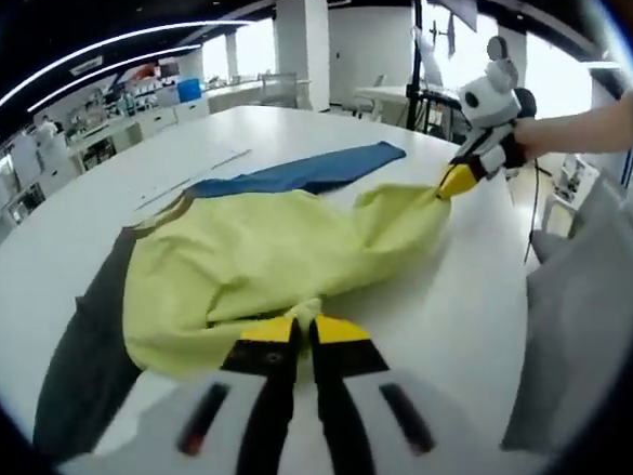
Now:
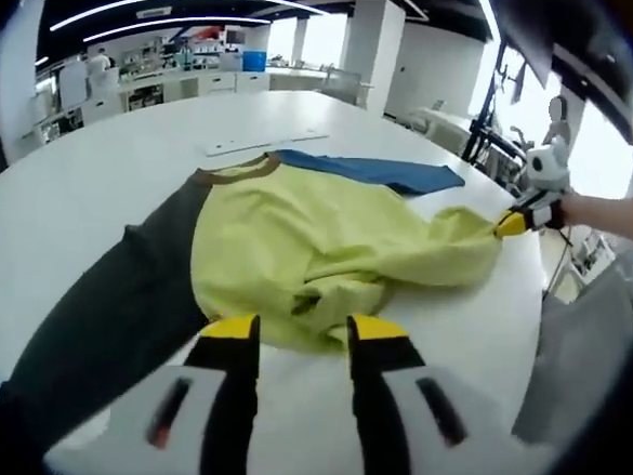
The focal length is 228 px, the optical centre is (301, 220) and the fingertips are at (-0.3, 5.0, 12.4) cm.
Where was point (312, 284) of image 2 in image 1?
[216, 319]
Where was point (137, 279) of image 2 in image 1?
[89, 345]
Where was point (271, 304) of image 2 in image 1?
[180, 348]
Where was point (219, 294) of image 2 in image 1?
[141, 346]
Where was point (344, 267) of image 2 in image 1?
[252, 292]
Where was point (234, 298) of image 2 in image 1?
[151, 347]
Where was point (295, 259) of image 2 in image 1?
[203, 296]
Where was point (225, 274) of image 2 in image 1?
[143, 327]
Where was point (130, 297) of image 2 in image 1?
[87, 359]
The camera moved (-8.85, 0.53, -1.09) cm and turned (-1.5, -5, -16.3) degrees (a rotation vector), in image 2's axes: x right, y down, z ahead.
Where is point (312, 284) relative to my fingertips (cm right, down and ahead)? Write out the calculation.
Match in image 1: (216, 319)
Lens distortion: too large to triangulate
Estimated depth ≈ 17.7 cm
Right of the camera = (x - centre x) × depth / focal length = (312 - 301) × 17.7 / 228 = 0.9 cm
Down from the camera = (y - centre y) × depth / focal length = (284 - 220) × 17.7 / 228 = 5.0 cm
Offset = (right, down, depth) - fingertips = (0.9, 5.0, 17.7) - (-0.3, 5.0, 12.4) = (1.2, 0.0, 5.3) cm
If I closed now, would that point be between the fingertips? no
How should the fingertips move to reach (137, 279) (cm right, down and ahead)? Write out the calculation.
Match in image 1: (89, 345)
Lens distortion: too large to triangulate
Estimated depth ≈ 16.5 cm
Right of the camera ≈ -15.1 cm
Down from the camera ≈ 5.5 cm
Offset = (right, down, depth) - fingertips = (-15.1, 5.5, 16.5) - (-0.3, 5.0, 12.4) = (-14.8, 0.5, 4.1) cm
If I closed now, would that point be between the fingertips? no
